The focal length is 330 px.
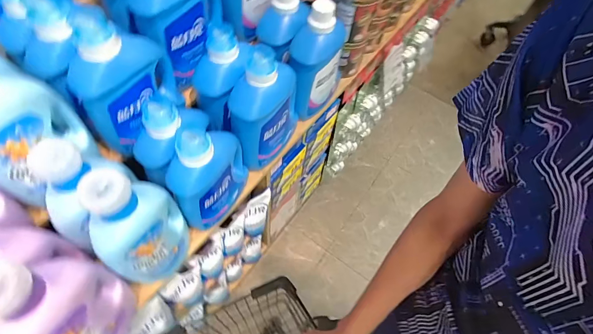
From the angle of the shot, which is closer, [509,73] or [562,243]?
[562,243]

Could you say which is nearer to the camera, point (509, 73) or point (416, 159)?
point (509, 73)

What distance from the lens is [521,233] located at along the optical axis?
0.912ft

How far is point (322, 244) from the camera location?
144.2cm

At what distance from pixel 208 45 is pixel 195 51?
8.6 centimetres

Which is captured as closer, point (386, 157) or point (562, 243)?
point (562, 243)

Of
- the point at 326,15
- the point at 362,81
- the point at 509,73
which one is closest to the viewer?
the point at 509,73

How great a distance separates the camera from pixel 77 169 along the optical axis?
18.89 inches

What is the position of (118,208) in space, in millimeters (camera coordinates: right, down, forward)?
(-242, 56, 444)

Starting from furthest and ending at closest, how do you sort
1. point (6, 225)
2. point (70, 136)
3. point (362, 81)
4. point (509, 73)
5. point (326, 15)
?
1. point (362, 81)
2. point (326, 15)
3. point (70, 136)
4. point (6, 225)
5. point (509, 73)

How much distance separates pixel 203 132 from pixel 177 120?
0.064m

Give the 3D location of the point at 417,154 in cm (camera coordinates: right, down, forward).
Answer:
(64.4, -6.6, 174.8)

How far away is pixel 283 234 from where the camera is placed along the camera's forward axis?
1.444m

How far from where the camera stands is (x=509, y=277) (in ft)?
0.949

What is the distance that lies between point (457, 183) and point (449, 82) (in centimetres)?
198.5

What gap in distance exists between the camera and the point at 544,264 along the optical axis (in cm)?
25.3

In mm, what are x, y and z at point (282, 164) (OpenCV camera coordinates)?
(-40, -7, 928)

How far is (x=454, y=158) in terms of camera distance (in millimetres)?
1764

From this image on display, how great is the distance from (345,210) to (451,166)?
0.658 meters

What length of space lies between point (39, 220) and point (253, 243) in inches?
27.41

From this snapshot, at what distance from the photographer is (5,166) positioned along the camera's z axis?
0.465 m

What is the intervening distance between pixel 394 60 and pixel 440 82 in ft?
3.402

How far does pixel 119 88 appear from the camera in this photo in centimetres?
55.8
